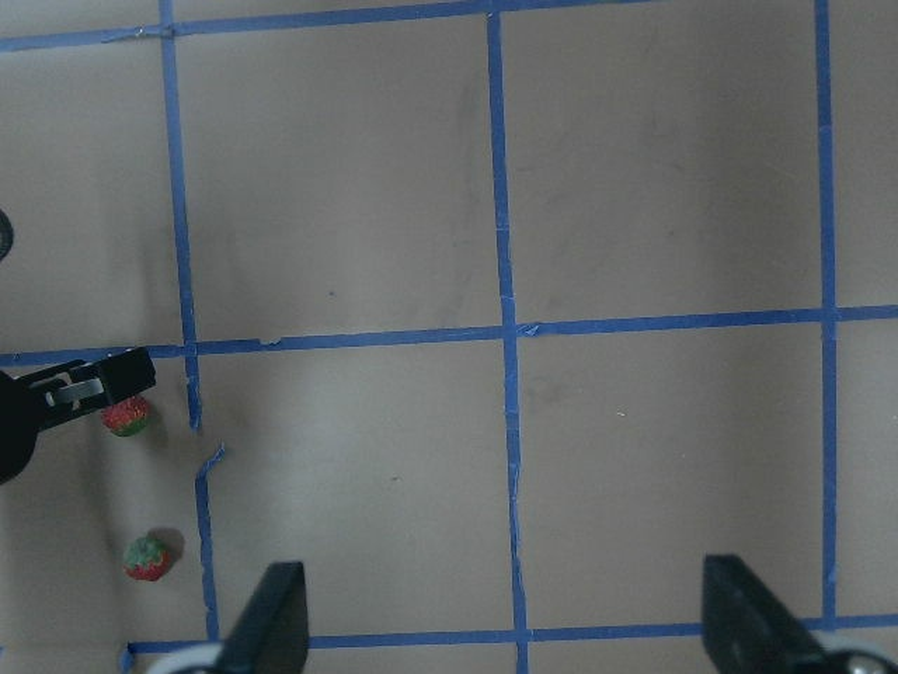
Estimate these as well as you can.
The lateral shift required before the jaws line up with the strawberry seen at <126, 417> is 25.8cm left.
The forward offset of the strawberry seen at <126, 417> from the gripper's fingertips along the approach axis is 32.2cm.
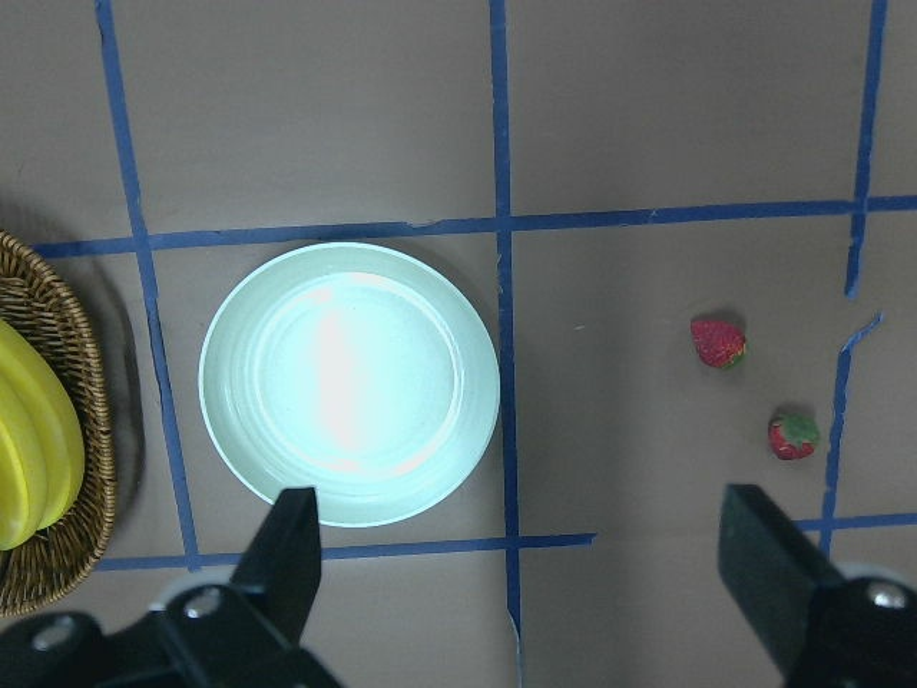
The lateral shift required before the jaws line up with the strawberry seen at <718, 340> is 14.7cm right.
The forward offset of the strawberry seen at <718, 340> from the gripper's fingertips along the approach axis is 29.1cm.
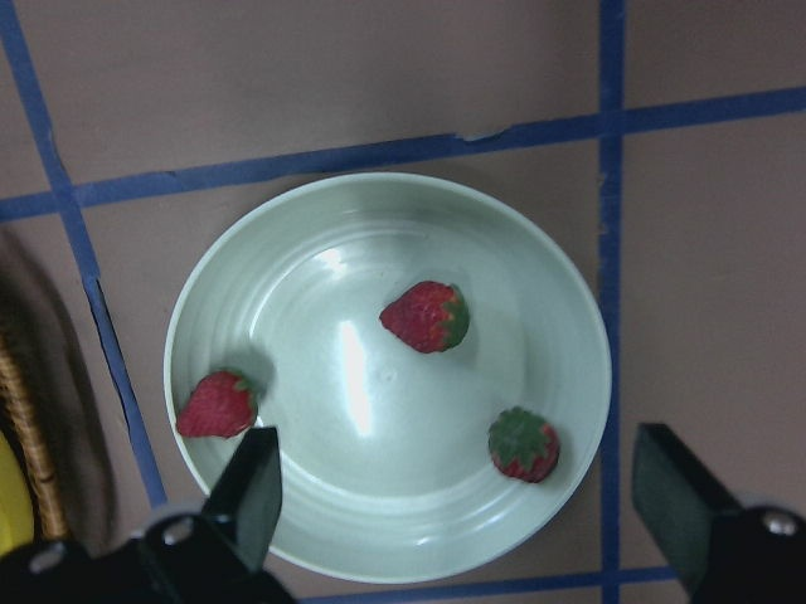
The lateral shift required before the jaws line up with the strawberry seen at <430, 317> is 0.7cm left.
The forward offset of the strawberry seen at <430, 317> from the gripper's fingertips along the approach axis is 9.0cm.
